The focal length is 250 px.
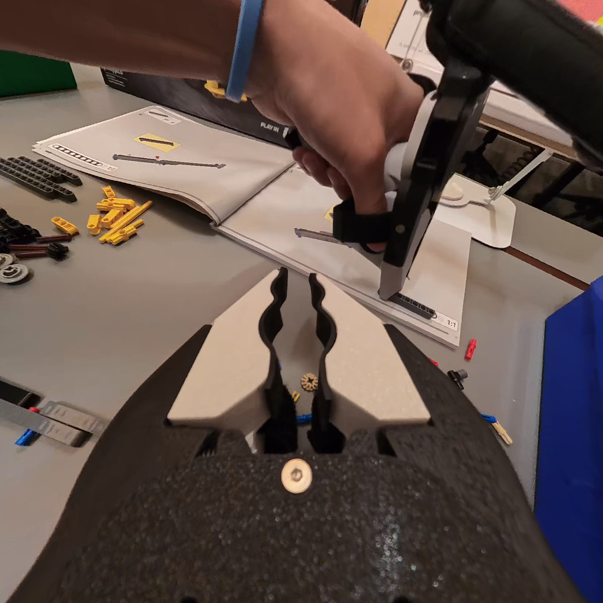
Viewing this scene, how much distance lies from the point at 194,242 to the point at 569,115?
0.266 meters

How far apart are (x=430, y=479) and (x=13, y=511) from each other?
0.201 metres

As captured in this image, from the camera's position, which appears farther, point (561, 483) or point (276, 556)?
point (561, 483)

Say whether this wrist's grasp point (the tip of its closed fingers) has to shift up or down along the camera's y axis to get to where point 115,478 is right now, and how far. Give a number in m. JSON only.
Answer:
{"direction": "down", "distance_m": 0.052}

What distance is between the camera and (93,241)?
9.28 inches

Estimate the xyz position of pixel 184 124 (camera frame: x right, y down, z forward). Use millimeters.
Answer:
(-182, -275, 393)

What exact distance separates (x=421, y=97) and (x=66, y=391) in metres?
0.287

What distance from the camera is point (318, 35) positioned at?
0.396 ft

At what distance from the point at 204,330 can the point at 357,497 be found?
0.070m

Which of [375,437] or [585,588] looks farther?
[585,588]

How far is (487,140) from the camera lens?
1.695 m

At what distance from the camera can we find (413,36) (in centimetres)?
25.9

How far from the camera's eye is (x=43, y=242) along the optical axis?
0.736 ft

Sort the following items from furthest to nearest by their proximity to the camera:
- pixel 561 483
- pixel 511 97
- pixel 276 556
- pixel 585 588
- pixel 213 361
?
pixel 511 97 > pixel 561 483 > pixel 585 588 > pixel 213 361 > pixel 276 556

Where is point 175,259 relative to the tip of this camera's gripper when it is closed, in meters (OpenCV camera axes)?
(-0.118, -0.024, 0.086)

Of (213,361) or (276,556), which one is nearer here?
(276,556)

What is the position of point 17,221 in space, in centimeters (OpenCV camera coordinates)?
(-24.2, -6.8, 21.5)

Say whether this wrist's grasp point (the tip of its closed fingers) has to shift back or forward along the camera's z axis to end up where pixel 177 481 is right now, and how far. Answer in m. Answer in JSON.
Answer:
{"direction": "back", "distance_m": 0.103}

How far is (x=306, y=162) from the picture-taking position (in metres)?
0.185

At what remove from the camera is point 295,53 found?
0.123 metres

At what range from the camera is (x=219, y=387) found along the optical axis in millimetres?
71

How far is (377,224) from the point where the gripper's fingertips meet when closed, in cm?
6.7

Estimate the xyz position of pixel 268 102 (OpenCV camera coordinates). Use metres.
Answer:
(-0.020, -0.119, 0.151)

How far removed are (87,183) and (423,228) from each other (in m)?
0.347

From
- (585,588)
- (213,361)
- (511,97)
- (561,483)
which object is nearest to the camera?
(213,361)

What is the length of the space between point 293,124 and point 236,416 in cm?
17.8

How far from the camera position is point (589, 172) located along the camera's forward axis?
2.336 metres
